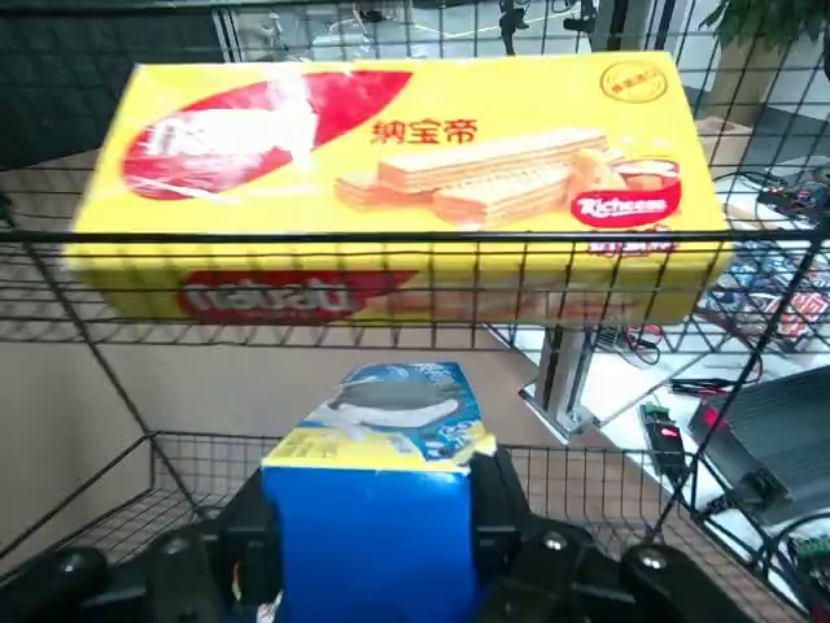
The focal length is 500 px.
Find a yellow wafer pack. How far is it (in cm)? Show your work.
Position in the image: (525, 143)
Edges: (88, 187), (713, 187)
Size in the image = 713 - 88 = 625 px
True size ≈ 19.5 cm
Depth = focal length × true size / size in the image = 500 × 19.5 / 625 = 15.6 cm
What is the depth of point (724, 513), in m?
0.48
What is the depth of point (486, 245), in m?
0.14
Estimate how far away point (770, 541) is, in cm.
44.2
